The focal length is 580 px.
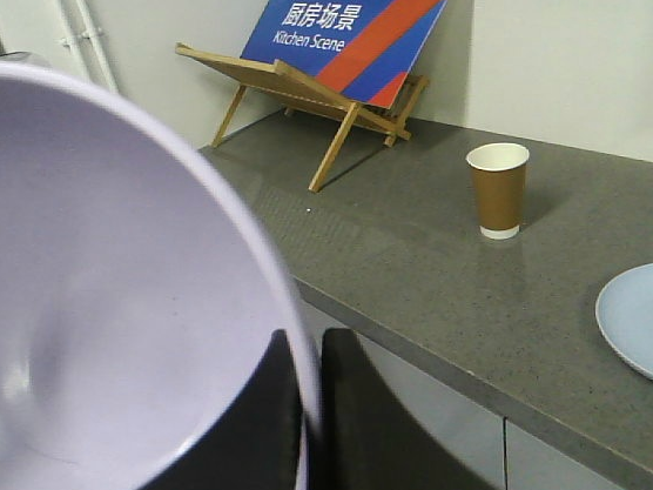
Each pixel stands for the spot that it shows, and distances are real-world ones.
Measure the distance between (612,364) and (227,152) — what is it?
90.0cm

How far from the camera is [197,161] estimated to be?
0.11m

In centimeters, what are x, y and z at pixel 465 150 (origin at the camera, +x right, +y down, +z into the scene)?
(26.1, -17.7, 109.9)

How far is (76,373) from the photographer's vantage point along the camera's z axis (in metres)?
0.15

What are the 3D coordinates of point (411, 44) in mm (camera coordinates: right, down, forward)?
(167, -395, 1138)

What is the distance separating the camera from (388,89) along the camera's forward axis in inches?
40.72

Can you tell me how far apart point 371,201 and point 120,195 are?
0.88m

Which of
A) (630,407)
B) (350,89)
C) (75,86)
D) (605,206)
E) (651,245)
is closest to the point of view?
(75,86)

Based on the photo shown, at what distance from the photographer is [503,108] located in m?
1.11

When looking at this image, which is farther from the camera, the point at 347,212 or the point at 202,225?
the point at 347,212

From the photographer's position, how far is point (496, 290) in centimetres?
81.2

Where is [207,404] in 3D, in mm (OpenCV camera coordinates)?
(-32, 43, 157)

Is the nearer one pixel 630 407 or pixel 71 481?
pixel 71 481

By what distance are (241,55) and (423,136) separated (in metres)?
0.67

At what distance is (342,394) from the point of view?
9.2 cm

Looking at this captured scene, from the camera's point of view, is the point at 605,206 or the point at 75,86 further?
the point at 605,206

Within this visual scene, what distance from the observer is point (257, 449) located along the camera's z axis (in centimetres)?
7.5

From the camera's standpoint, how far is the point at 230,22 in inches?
60.83

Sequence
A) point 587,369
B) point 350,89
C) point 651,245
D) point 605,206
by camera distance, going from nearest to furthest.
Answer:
point 587,369
point 651,245
point 605,206
point 350,89

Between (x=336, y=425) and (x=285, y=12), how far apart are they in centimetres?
157.2

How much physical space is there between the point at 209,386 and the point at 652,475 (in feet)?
1.87

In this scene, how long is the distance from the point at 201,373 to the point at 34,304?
4.7 cm

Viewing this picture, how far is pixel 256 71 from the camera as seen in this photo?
117.8cm
